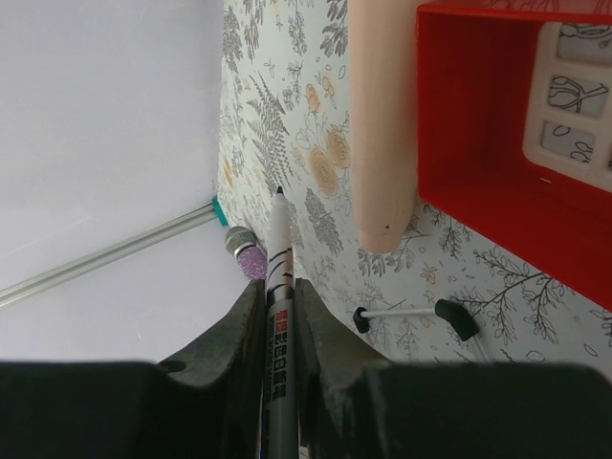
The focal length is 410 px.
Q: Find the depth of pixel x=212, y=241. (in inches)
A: 38.3in, roughly.
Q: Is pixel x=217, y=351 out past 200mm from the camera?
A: No.
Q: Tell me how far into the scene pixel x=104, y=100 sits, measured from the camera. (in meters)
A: 0.429m.
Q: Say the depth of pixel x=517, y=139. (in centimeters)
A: Close to 14.3cm.
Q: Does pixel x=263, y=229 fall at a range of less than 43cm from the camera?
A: No.
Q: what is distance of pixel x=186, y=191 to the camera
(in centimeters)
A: About 80.9cm.
